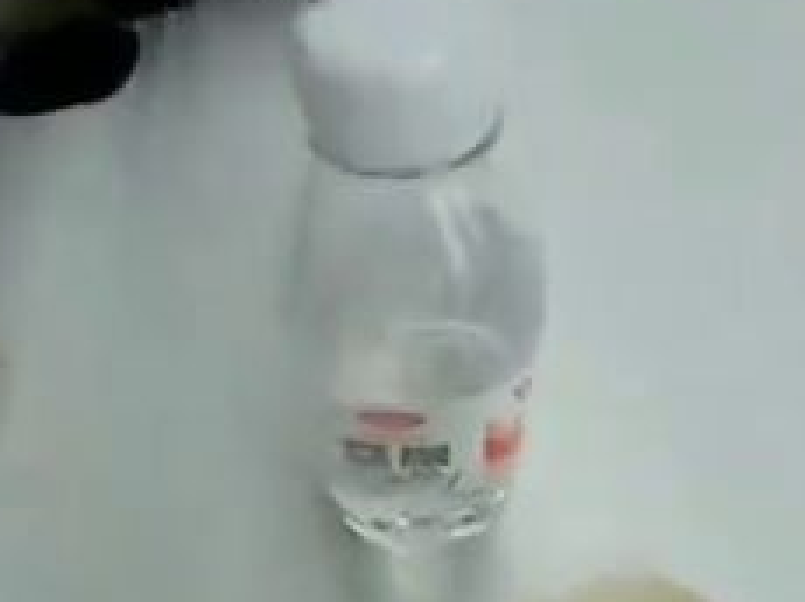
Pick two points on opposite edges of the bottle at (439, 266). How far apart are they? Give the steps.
Physical size ≈ 4.5 cm
Edge pixels: (299, 266), (540, 266)
Size in pixels = 540 - 299 = 241 px
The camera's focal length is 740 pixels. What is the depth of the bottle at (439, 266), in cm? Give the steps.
Distance = focal length · physical size / size in pixels = 740 · 4.5 / 241 = 13.8 cm
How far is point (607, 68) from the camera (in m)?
0.375
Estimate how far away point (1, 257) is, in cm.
31.7
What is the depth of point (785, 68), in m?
0.383
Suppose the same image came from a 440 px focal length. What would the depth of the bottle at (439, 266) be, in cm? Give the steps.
Distance = focal length · physical size / size in pixels = 440 · 4.5 / 241 = 8.2 cm
